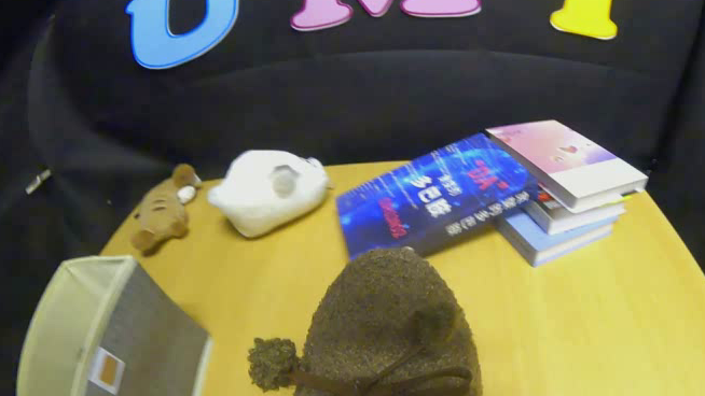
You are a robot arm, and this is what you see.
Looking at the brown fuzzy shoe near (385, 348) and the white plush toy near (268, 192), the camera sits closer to the brown fuzzy shoe.
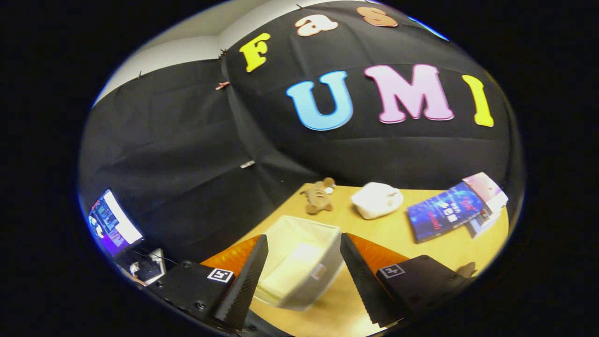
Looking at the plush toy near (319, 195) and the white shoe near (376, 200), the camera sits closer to the white shoe.
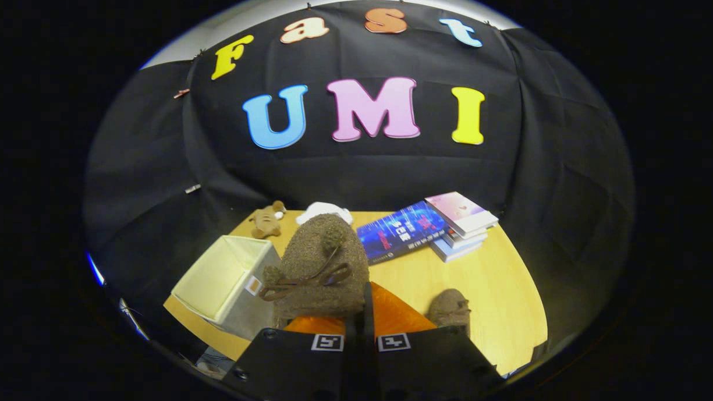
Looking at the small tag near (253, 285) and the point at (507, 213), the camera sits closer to the small tag near (253, 285).
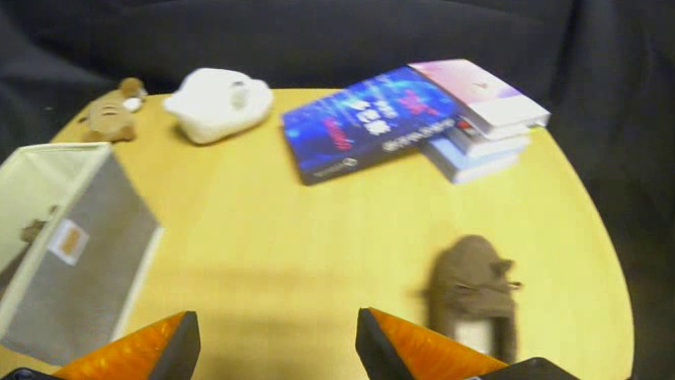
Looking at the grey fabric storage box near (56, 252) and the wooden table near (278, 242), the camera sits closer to the grey fabric storage box.
